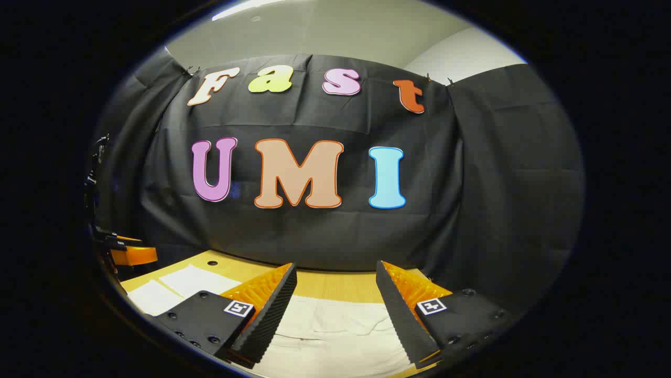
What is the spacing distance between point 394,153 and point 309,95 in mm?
521

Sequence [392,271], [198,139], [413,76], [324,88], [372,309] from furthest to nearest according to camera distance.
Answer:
1. [413,76]
2. [324,88]
3. [198,139]
4. [372,309]
5. [392,271]

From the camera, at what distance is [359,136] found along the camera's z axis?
0.704 meters

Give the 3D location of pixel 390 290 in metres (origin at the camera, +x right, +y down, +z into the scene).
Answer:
(0.041, 0.083, 0.103)

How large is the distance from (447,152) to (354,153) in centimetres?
53.3

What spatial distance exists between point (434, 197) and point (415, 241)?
25.2cm

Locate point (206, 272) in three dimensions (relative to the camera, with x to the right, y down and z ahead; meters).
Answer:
(-0.525, 0.362, 0.455)

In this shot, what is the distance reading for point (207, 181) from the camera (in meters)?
0.578

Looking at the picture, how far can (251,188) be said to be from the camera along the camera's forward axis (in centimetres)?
62.1

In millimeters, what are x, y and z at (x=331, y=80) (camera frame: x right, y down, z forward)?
(-26, -701, 726)

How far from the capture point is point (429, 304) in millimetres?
61

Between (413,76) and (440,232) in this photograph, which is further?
(413,76)

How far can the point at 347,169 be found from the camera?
683mm

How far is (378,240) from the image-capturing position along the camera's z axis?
2.176ft

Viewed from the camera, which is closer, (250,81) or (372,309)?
(372,309)

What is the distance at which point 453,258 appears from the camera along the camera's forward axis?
684 mm

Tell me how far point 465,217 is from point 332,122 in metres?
0.863

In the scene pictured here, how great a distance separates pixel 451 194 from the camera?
28.36 inches

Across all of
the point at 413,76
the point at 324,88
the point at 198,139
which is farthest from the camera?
the point at 413,76

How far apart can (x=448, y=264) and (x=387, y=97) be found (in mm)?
1088

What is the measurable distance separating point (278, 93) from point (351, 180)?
24.35 inches

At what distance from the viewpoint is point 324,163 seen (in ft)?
2.185

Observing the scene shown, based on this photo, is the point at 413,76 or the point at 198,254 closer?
the point at 198,254
